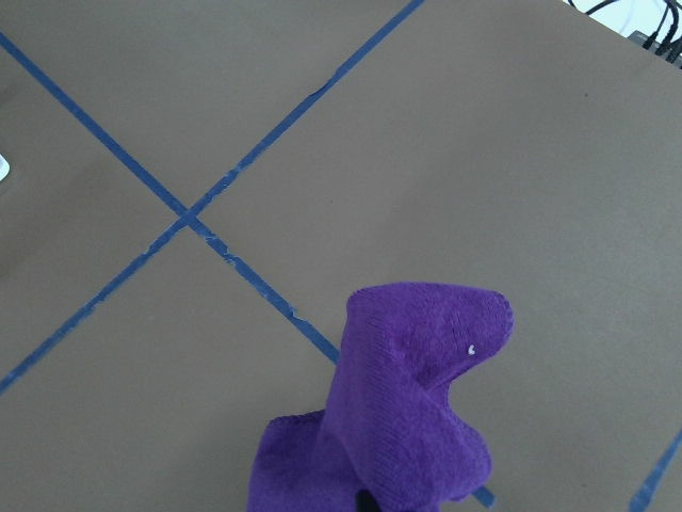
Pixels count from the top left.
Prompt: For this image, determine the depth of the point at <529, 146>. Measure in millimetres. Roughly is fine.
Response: 433 millimeters

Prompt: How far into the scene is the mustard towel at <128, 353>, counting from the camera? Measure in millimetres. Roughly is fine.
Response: Not visible

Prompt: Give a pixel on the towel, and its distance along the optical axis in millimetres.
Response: <410, 415>, 150 millimeters

